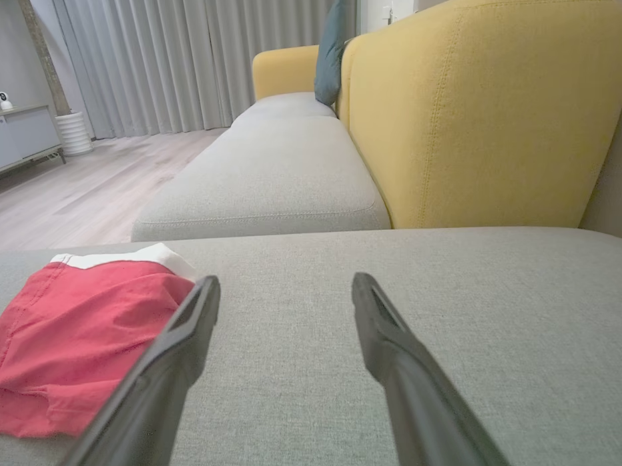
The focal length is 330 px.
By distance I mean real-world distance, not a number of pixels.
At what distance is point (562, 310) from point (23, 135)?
10.739 ft

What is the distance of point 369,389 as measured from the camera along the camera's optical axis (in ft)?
0.798

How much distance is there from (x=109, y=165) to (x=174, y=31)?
1697 mm

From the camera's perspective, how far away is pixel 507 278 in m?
0.365

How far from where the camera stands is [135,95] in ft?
11.736

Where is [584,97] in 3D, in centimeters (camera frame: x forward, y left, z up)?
(51.1, -39.6, 19.6)

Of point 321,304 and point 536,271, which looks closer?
point 321,304

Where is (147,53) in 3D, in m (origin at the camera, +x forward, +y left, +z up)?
(3.399, 1.712, 1.886)

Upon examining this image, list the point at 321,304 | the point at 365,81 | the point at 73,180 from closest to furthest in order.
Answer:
the point at 321,304 → the point at 365,81 → the point at 73,180

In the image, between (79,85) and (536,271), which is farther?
(79,85)

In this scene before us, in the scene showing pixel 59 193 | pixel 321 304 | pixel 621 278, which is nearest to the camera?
pixel 321 304

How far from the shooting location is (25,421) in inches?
8.45

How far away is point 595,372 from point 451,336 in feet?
0.338

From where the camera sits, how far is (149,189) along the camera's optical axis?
6.451 feet

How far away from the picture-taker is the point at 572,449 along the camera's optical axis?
0.204 m

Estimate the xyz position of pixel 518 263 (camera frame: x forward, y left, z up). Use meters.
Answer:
(0.395, -0.239, -0.035)

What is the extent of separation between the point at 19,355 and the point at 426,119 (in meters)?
0.601

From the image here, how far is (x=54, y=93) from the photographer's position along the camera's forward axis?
114.10 inches

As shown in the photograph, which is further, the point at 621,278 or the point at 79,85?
the point at 79,85

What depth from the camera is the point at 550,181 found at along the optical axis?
568 millimetres

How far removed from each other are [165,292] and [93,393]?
9.6 cm

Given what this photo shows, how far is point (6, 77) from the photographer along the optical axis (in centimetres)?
259.4

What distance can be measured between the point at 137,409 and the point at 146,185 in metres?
2.258
